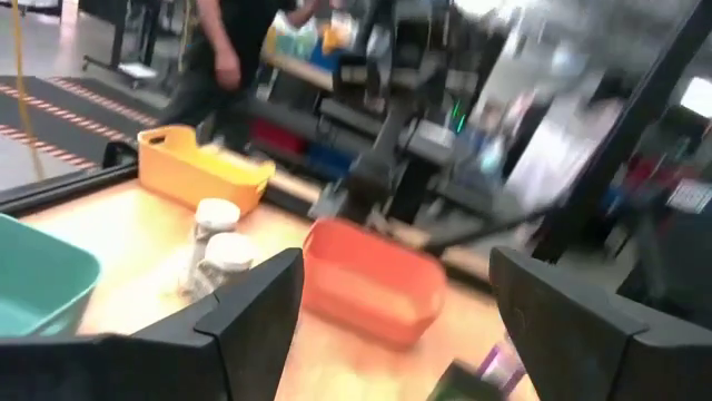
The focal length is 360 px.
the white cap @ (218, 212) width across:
4.6 centimeters
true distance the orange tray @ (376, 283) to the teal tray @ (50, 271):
41.6 centimeters
